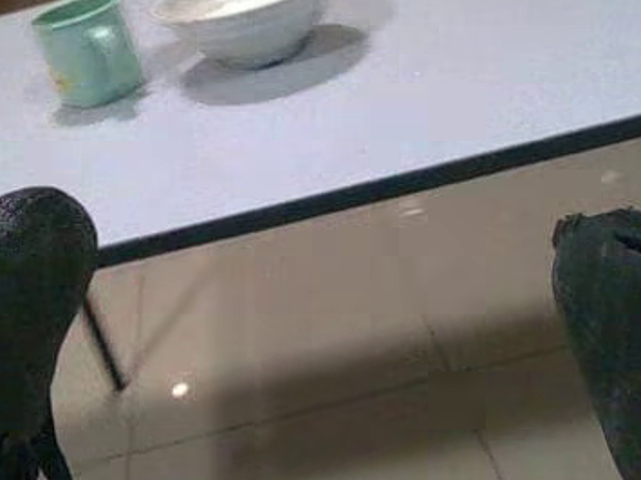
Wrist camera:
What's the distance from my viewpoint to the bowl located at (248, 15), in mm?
approx. 536 millimeters
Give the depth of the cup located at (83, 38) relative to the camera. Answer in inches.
approx. 22.7 inches
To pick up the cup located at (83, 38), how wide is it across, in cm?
approx. 6.6 centimeters
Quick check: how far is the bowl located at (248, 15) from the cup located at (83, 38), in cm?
approx. 13.5 centimeters
